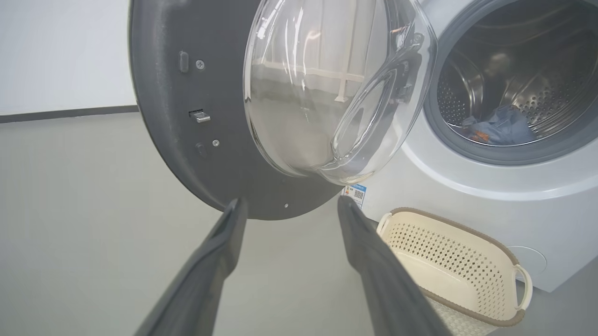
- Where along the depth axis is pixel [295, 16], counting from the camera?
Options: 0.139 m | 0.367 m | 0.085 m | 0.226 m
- 0.226 m
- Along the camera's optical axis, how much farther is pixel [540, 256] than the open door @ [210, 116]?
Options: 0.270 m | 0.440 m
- 0.270 m
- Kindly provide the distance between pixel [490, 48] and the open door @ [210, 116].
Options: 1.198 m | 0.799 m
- 0.799 m
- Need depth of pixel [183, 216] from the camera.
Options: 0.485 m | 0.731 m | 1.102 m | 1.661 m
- 0.731 m
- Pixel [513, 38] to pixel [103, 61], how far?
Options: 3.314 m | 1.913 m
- 1.913 m
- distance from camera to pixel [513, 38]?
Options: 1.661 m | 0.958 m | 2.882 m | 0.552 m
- 0.552 m
